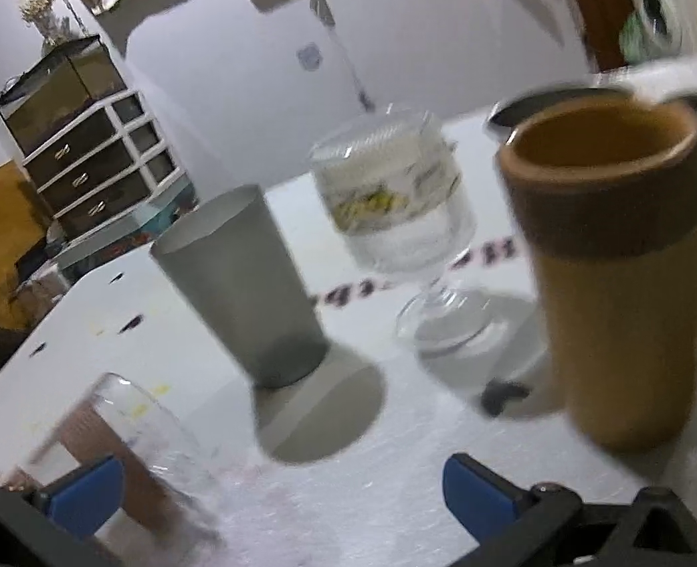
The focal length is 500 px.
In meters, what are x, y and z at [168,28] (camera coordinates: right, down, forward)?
(-0.436, -0.668, 1.104)

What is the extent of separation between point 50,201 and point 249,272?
1.181 meters

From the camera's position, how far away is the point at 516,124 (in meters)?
0.240

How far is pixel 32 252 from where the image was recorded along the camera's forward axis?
1.294 meters

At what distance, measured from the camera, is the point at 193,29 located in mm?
1104

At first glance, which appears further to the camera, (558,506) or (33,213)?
(33,213)

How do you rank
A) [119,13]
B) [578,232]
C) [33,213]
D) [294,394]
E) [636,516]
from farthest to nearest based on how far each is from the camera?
1. [33,213]
2. [119,13]
3. [294,394]
4. [578,232]
5. [636,516]

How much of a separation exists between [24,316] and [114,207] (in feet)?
1.375

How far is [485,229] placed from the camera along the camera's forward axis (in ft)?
1.185

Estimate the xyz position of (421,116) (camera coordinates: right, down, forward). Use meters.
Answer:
(0.035, -0.078, 0.225)

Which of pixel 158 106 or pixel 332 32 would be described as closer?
pixel 332 32

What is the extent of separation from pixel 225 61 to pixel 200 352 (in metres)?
0.999

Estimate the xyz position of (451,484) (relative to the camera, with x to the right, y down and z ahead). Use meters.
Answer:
(0.028, 0.051, 0.120)

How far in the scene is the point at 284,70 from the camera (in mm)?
1153

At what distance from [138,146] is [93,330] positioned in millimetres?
736

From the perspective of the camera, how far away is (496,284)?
0.984ft

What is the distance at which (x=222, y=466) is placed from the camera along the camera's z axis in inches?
10.22

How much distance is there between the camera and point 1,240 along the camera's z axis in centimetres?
120.3

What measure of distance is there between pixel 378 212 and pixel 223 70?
1114 mm

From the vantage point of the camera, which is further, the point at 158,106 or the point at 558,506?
the point at 158,106

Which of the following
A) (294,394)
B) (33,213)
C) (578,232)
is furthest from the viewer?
(33,213)

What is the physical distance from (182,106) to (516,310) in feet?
3.901

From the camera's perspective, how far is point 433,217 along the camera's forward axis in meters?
0.229
